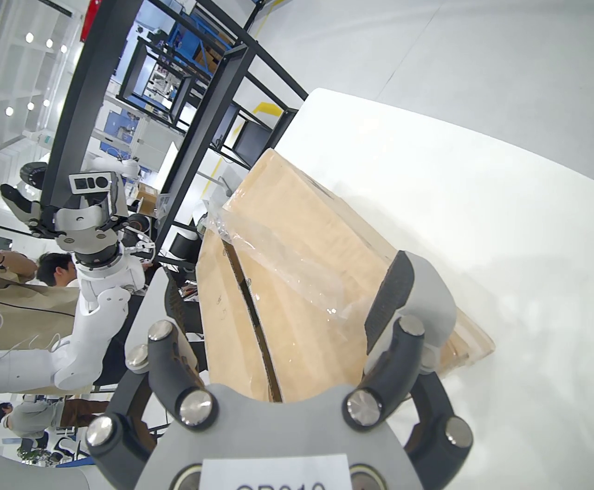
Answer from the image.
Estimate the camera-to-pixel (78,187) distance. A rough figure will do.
34 cm.
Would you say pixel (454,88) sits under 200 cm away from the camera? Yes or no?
Yes.
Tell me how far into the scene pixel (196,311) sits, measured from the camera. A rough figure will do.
93 cm.
